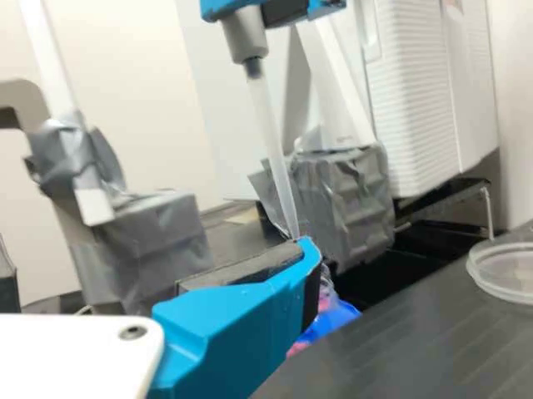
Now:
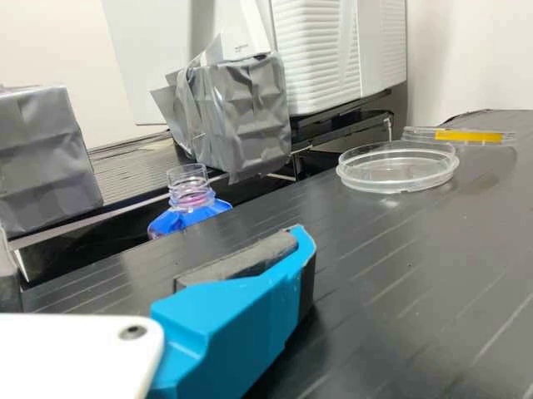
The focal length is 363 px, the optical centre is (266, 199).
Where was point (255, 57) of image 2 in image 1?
[359, 149]
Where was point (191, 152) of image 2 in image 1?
[287, 233]
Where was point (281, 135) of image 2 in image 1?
[385, 219]
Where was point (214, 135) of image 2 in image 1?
[319, 224]
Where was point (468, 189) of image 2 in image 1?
out of view
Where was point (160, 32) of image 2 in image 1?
[254, 120]
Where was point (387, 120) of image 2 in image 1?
[484, 189]
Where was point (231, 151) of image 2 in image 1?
[338, 241]
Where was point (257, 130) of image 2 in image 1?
[363, 217]
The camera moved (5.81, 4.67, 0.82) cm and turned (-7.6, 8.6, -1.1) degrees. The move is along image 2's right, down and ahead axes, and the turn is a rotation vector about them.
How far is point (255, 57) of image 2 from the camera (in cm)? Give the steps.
In image 1: (359, 149)
Lens distortion: small
Corrected for the turn = (359, 149) rotated by (7.6, -8.6, 1.1) degrees = (306, 102)
Parallax in x = 306 - 255 = 51 px
Pixels from centre = 306 - 266 = 40 px
Depth = (focal length × move right - pixels from centre × move ahead) / parallax = (363 × 5.81 - 40 × 0.82) / 51 = (2109.03 - 32.8) / 51 = 2076.23 / 51 = 40.7 cm
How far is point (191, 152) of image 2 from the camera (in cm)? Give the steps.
In image 1: (287, 233)
Lens distortion: small
Corrected for the turn = (287, 233) rotated by (7.6, -8.6, 1.1) degrees = (232, 185)
Parallax in x = 232 - 191 = 41 px
Pixels from centre = 232 - 266 = -34 px
Depth = (focal length × move right - pixels from centre × move ahead) / parallax = (363 × 5.81 - (-34) × 0.82) / 41 = (2109.03 - (-27.88)) / 41 = 2136.91 / 41 = 52.1 cm
